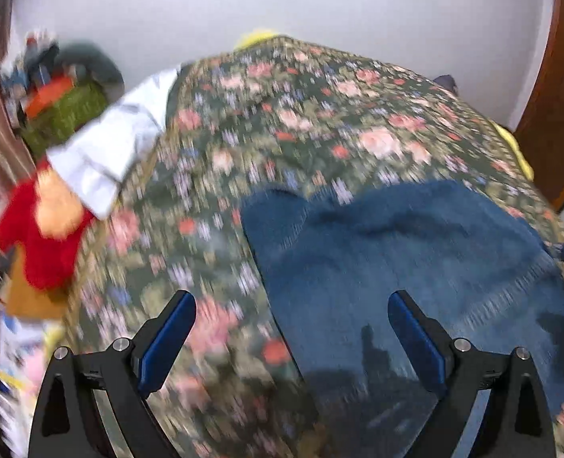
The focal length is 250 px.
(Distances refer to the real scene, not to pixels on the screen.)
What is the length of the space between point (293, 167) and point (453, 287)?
0.224 metres

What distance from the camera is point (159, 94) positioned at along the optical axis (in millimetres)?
467

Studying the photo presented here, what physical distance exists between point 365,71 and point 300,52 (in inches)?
6.55

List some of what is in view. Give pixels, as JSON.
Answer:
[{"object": "brown wooden door", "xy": [563, 100]}]

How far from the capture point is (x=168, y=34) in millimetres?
893

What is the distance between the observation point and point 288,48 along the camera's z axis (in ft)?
1.577

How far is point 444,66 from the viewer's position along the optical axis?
1066 mm

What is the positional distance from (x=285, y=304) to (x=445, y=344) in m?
0.153

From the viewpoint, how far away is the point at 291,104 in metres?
0.428

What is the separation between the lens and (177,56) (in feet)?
3.333

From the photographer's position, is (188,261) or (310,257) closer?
(310,257)

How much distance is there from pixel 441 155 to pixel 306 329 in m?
0.271

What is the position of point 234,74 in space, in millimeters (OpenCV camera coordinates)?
(-111, -345, 465)

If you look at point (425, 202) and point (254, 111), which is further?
point (254, 111)

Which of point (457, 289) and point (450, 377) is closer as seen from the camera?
point (450, 377)

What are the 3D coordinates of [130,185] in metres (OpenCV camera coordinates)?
(-0.227, -0.064, 0.314)

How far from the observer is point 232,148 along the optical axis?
313mm

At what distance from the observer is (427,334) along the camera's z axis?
0.225 feet
